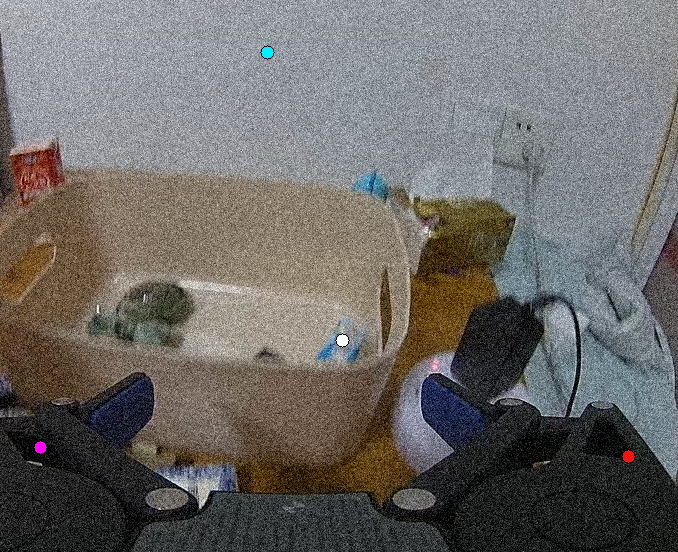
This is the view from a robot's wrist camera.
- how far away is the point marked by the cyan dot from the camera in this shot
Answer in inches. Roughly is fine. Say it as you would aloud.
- Twenty-one inches.
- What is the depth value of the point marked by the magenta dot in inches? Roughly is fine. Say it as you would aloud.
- Three inches.
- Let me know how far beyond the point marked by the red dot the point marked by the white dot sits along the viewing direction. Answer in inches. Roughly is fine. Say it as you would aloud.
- Nine inches.
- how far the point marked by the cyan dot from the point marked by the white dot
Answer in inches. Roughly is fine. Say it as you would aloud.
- Seventeen inches.
